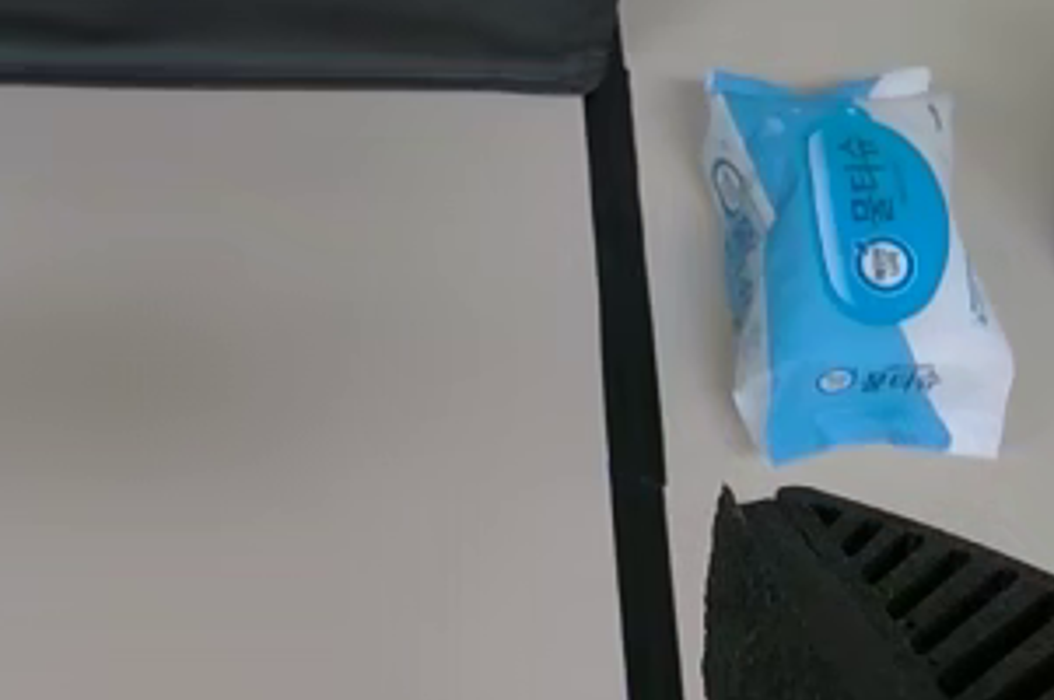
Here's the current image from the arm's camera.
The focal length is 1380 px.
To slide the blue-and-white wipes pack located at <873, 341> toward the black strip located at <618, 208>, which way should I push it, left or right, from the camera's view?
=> Left
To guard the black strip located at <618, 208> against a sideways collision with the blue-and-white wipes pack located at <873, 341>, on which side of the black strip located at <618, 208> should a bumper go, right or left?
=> Right
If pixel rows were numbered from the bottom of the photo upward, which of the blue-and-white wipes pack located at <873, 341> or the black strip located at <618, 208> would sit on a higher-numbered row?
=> The black strip
